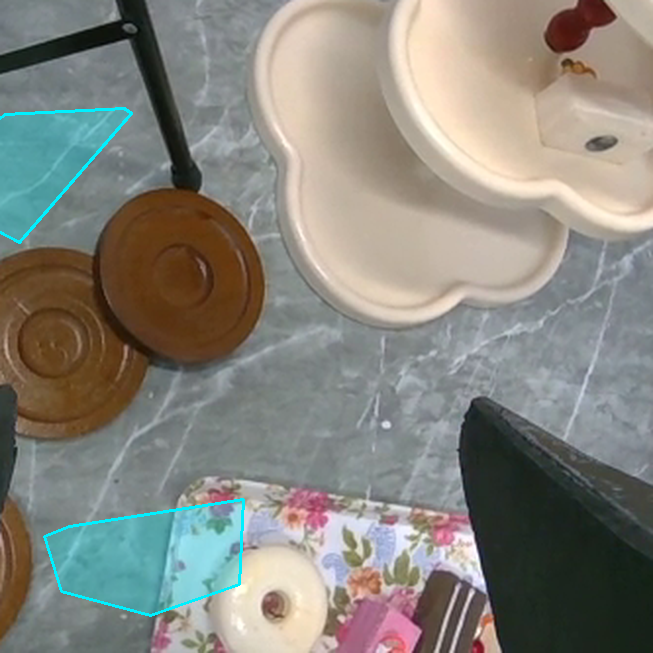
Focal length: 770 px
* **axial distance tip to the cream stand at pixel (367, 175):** 14in
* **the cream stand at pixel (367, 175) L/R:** right
